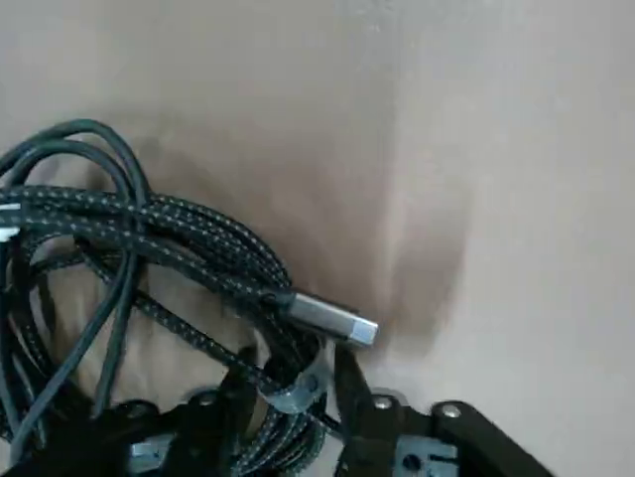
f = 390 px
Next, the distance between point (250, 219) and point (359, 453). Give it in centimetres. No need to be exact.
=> Best guess: 9cm.
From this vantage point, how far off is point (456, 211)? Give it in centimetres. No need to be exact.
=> I'd say 13cm.
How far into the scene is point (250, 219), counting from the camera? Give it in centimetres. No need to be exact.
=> Roughly 14cm.
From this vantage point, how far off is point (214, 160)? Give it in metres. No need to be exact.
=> Roughly 0.13m.
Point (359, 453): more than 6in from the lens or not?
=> nope
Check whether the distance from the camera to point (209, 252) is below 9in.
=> yep
